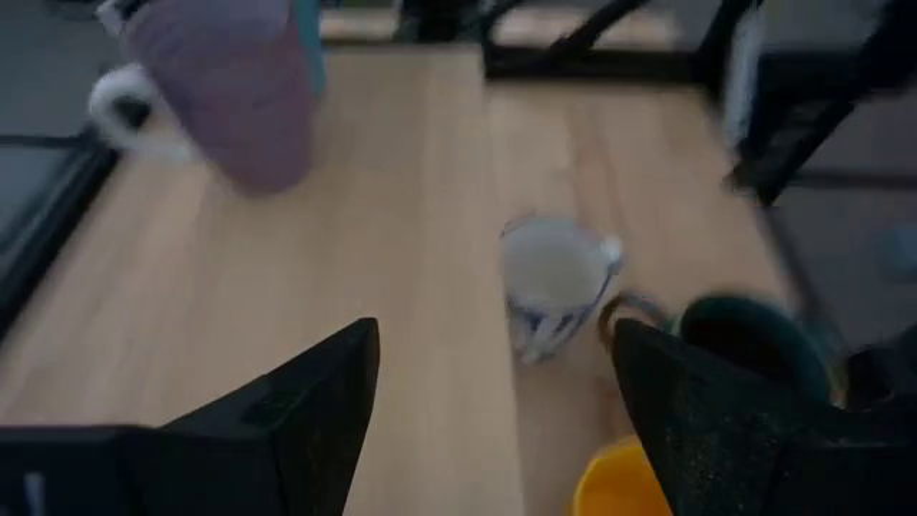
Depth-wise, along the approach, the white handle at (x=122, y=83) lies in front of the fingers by 157 mm.
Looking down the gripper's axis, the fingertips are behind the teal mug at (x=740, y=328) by 204 mm.
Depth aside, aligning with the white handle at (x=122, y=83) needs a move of 186 mm to the left and 61 mm up.
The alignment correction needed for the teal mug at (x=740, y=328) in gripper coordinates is 193 mm to the right and 105 mm down.
